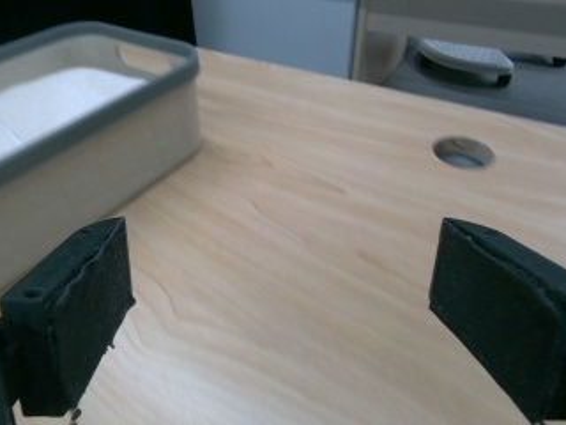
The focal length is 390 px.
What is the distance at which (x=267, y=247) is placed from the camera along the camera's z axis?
271 millimetres

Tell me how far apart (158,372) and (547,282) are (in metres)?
0.191

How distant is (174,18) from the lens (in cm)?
136.9

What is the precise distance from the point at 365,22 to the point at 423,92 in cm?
44.9

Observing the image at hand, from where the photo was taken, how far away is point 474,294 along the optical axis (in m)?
0.085

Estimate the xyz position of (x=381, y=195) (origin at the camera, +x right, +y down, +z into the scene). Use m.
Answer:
(0.076, -0.013, 0.310)

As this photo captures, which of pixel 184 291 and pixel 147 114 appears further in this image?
pixel 147 114

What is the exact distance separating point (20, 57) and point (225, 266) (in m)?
0.299

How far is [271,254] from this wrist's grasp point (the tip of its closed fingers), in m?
0.155

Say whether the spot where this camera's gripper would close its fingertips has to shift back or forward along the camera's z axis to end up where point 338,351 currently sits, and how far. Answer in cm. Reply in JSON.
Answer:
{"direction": "forward", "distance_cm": 10.2}

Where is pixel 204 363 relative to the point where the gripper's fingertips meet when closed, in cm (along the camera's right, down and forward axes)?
(-4.1, 7.7, 9.5)

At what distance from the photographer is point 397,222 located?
28.8 cm

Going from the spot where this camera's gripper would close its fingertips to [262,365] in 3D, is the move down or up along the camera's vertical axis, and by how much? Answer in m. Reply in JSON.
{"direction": "down", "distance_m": 0.076}

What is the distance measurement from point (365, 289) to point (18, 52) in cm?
37.9

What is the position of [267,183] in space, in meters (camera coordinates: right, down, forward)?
(-0.013, -0.024, 0.323)

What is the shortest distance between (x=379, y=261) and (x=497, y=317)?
18.4 centimetres

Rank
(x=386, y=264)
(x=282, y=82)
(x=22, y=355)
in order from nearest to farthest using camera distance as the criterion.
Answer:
1. (x=22, y=355)
2. (x=386, y=264)
3. (x=282, y=82)

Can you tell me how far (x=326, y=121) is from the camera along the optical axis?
395 mm

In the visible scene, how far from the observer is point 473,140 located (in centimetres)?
36.4

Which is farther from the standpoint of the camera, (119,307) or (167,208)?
(167,208)

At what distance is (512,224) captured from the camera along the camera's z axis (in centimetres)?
28.6

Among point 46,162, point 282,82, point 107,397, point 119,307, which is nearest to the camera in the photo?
point 119,307

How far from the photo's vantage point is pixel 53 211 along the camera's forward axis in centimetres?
24.5

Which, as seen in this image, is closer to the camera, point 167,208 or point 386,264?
point 386,264

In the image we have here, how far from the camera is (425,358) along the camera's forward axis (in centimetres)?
21.3

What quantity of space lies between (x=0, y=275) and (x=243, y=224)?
165 millimetres

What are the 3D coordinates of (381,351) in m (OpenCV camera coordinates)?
(0.053, 0.076, 0.215)
